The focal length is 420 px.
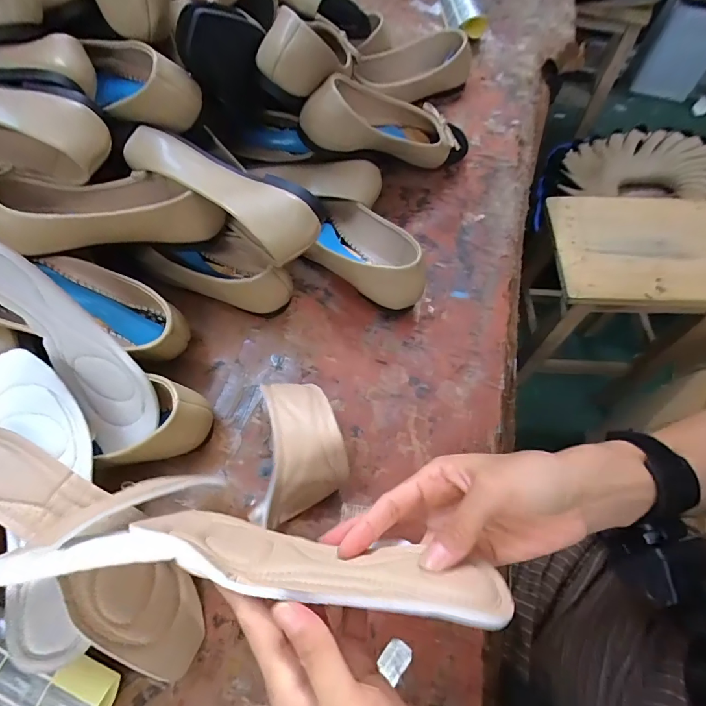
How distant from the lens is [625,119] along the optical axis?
5.457ft

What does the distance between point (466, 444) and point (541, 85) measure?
59.6 cm

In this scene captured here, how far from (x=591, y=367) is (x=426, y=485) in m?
0.861

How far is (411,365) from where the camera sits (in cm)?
44.4

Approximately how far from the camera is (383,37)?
669mm

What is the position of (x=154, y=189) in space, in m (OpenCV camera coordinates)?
(-0.195, -0.161, 0.413)

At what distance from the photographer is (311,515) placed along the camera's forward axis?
0.373 meters

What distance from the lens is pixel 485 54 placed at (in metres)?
0.662

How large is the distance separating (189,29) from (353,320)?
30.4 centimetres

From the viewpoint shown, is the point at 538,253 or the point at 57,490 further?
the point at 538,253

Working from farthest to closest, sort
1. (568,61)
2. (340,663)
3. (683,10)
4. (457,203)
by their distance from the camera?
1. (683,10)
2. (568,61)
3. (457,203)
4. (340,663)

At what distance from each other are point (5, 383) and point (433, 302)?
16.11 inches

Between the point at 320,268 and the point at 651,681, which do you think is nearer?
the point at 651,681

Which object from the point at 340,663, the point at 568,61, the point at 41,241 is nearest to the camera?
the point at 340,663

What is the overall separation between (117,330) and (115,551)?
0.253 m

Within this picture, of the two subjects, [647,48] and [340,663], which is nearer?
[340,663]

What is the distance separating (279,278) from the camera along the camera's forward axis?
425mm

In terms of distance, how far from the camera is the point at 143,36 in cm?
39.5

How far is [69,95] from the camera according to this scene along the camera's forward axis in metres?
0.369

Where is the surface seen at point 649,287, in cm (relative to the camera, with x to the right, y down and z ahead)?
(50.8, -11.3, 72.0)

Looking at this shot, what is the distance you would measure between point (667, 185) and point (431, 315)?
41.92 inches

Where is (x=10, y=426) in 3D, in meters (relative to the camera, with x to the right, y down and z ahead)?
(-0.277, 0.059, 0.339)

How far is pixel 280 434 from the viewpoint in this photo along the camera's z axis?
34.0 centimetres
